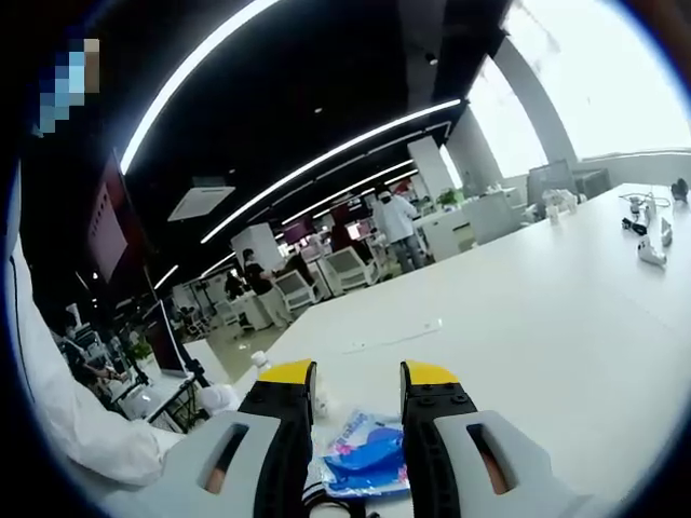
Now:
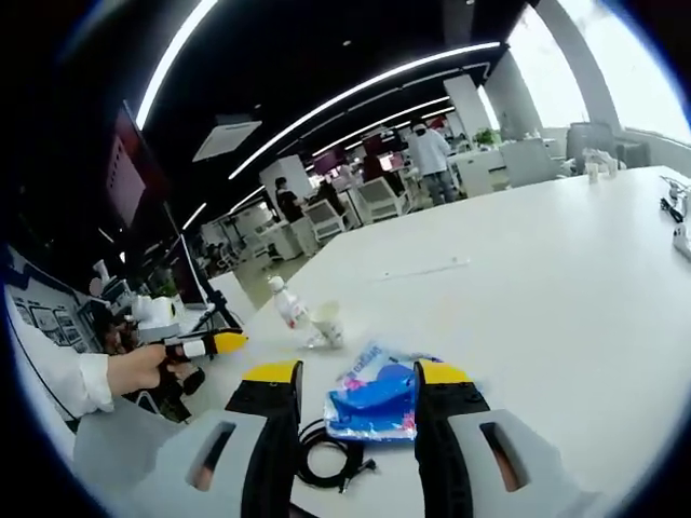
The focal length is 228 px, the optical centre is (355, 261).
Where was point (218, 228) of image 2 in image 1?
[189, 291]
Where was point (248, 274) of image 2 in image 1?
[220, 342]
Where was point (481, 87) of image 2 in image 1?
[442, 147]
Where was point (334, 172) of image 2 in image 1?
[303, 241]
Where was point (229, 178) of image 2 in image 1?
[201, 242]
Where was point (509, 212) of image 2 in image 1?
[476, 270]
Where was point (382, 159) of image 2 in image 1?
[350, 227]
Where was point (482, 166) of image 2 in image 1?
[446, 226]
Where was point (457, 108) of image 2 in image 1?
[420, 170]
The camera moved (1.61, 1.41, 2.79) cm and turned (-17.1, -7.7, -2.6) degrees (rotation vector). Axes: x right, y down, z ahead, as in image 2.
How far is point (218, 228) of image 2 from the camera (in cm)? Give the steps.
In image 1: (189, 291)
Lens distortion: too large to triangulate
Depth by eye ≈ 521.5 cm
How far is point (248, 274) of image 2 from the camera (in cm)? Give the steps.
In image 1: (220, 342)
Lens distortion: too large to triangulate
Depth by eye ≈ 498.8 cm
